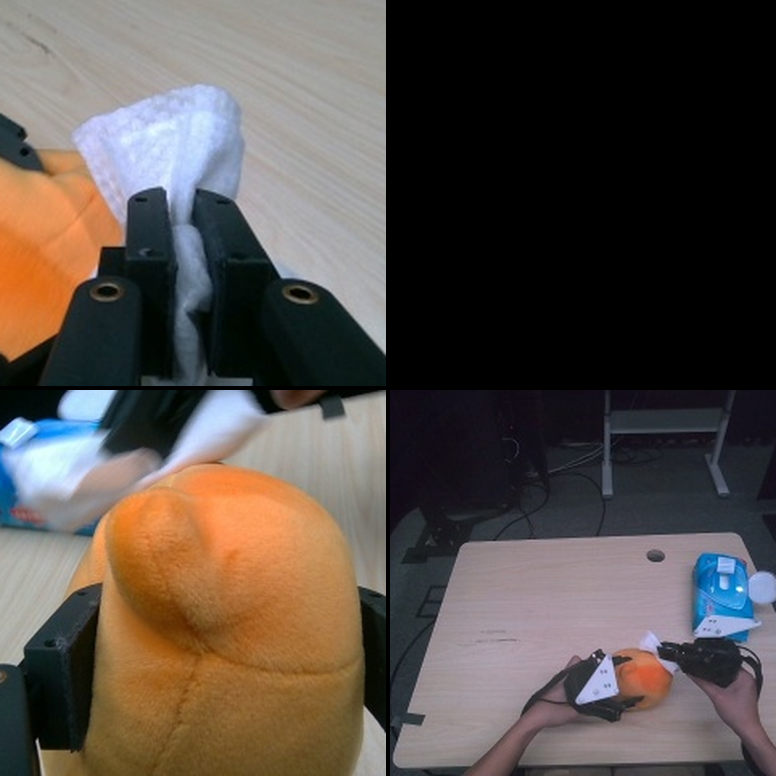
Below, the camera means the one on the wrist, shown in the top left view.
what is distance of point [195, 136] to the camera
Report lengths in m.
0.127
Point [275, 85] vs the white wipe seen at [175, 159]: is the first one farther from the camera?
Yes
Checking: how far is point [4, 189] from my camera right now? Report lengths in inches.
4.2
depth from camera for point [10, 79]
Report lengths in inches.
13.7
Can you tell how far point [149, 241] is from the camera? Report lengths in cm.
7.9
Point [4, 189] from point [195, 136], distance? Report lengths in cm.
5.6
